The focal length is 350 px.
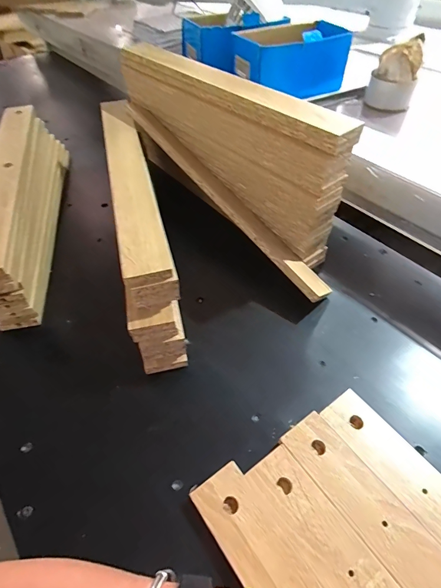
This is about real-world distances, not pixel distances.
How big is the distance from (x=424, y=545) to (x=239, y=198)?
0.486 metres

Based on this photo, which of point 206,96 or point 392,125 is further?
point 392,125

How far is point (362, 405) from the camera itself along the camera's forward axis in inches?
15.15

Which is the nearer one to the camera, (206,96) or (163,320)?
(163,320)

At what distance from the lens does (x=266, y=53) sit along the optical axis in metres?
0.604

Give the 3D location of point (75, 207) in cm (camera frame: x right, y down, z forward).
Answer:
(-27.3, -16.3, 66.5)

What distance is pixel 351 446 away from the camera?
0.354m

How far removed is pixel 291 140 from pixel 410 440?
0.373 m

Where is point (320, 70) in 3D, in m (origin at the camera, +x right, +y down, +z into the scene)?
(0.189, -0.423, 0.668)

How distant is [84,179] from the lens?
75.4 centimetres

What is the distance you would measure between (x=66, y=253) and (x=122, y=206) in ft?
0.966

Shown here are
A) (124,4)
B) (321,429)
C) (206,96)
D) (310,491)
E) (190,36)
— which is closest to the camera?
(310,491)

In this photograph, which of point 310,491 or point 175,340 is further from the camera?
point 175,340

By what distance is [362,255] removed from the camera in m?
0.565

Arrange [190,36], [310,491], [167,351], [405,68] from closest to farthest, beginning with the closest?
1. [310,491]
2. [167,351]
3. [405,68]
4. [190,36]

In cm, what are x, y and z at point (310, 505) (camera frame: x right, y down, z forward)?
(8.2, 19.3, 32.1)

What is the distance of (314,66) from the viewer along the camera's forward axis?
25.77 inches

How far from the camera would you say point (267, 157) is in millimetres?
490

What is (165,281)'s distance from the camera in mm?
372

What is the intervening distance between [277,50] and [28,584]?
0.759 m

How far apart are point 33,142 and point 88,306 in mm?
328

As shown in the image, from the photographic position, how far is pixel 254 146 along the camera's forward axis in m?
0.507

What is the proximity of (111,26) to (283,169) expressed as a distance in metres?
1.723
